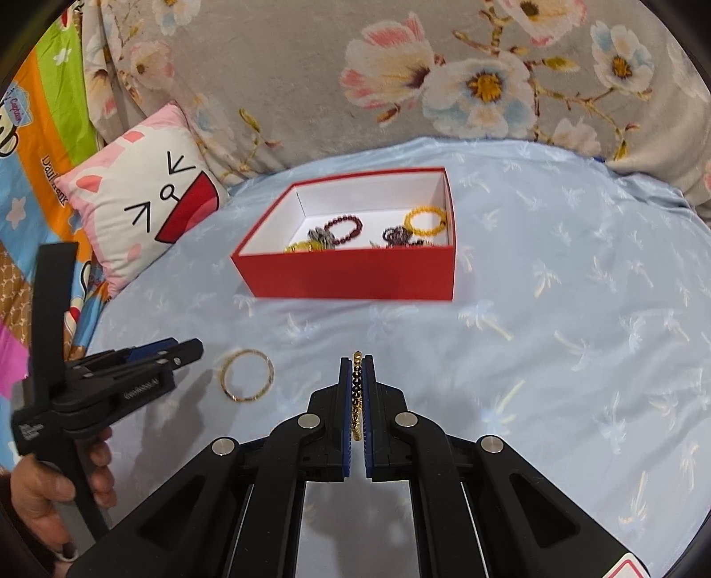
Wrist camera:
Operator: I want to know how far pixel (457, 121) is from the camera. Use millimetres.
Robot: 426
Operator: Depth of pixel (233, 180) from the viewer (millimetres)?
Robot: 611
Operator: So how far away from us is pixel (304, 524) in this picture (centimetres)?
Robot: 14.0
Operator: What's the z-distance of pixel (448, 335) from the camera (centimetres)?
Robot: 22.7
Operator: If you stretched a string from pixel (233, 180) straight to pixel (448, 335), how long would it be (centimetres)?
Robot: 64.8
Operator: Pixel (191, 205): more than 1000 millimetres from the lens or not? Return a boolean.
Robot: false
